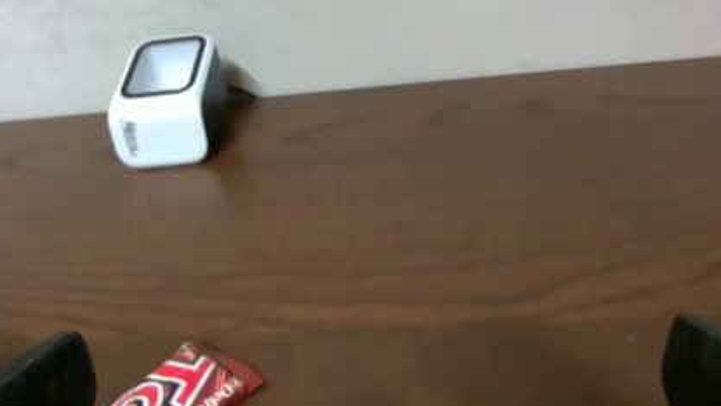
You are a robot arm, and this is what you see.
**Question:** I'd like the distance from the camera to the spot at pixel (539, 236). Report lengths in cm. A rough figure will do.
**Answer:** 37

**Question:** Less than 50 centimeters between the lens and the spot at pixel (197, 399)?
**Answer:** yes

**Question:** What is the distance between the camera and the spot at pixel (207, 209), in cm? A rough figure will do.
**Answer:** 44

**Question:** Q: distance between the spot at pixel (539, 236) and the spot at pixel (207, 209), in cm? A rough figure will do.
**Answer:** 25

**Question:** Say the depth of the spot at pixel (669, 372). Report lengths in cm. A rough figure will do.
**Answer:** 9

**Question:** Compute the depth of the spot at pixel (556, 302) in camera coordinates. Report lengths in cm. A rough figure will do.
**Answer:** 32

